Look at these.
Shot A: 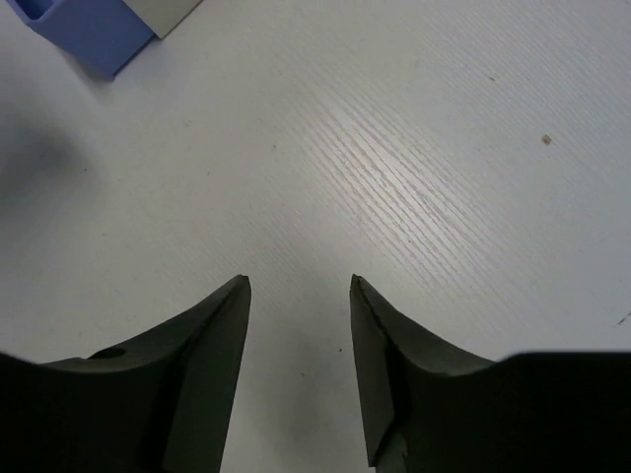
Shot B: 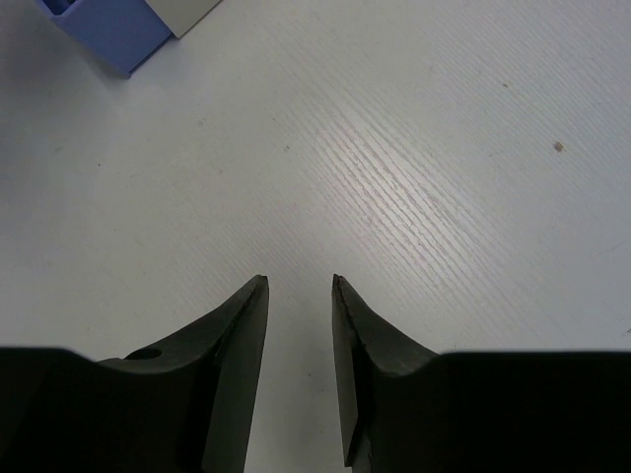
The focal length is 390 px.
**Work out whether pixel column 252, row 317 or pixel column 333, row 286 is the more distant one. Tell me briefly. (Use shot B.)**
Pixel column 333, row 286, by depth.

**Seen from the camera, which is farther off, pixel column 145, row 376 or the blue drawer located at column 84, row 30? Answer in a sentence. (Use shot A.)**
The blue drawer located at column 84, row 30 lies farther out.

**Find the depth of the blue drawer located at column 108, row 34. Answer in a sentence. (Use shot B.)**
The camera is 10.3 inches from the blue drawer located at column 108, row 34.

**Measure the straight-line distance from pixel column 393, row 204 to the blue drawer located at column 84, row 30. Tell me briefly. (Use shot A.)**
9.3 inches or so.

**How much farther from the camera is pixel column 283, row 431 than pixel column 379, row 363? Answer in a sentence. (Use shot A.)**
The gap is 7.3 inches.

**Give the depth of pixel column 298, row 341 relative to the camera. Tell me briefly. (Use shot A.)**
Roughly 10.9 inches.

